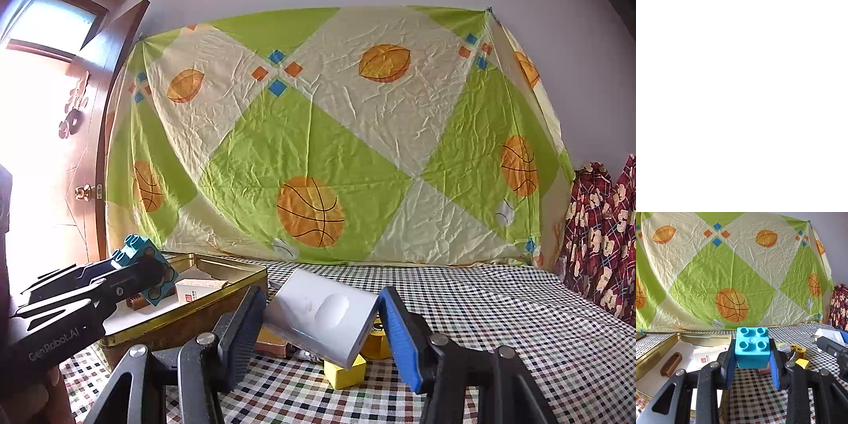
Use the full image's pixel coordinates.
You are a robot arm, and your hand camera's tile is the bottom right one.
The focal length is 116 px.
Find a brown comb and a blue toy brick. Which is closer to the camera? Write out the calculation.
Brown comb: at (671, 364), depth ≈ 19.6 cm
Blue toy brick: at (752, 346), depth ≈ 9.9 cm
Compare the depths: 9.9 < 19.6
Closer to the camera: blue toy brick
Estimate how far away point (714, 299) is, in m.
0.497
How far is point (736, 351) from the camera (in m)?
0.097
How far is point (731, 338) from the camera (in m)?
0.344
